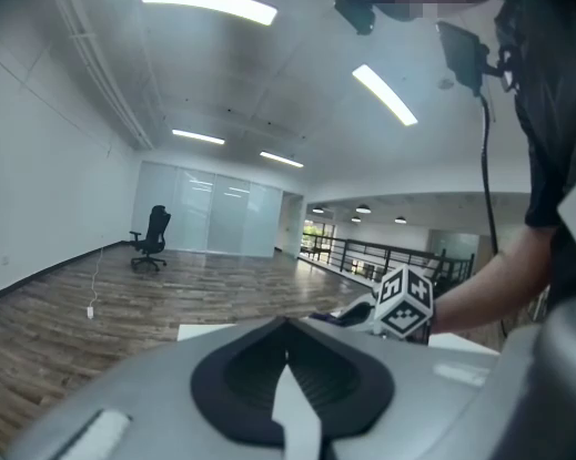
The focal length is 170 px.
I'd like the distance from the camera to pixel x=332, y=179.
roughly 4781 mm
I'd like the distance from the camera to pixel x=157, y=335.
roughly 1025 mm
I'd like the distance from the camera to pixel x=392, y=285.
roughly 242 mm
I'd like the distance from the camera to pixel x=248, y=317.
roughly 1658 mm
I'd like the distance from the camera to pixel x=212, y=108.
roughly 3186 mm
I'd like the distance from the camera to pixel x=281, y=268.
roughly 3918 mm
